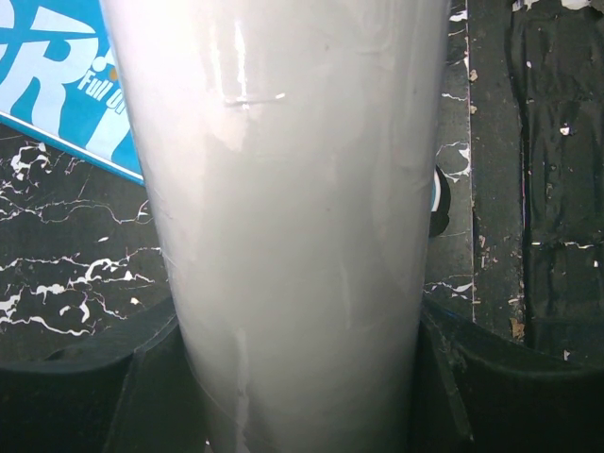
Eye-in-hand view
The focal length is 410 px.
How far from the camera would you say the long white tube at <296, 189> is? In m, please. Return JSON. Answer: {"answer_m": 0.066}
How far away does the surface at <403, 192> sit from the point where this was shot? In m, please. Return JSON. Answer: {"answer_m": 0.073}
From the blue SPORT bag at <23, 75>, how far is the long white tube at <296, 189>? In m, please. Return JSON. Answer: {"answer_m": 0.408}
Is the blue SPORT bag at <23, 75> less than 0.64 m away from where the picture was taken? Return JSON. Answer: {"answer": true}
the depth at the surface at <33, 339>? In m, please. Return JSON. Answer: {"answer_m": 0.083}
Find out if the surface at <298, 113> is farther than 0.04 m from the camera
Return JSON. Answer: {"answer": true}
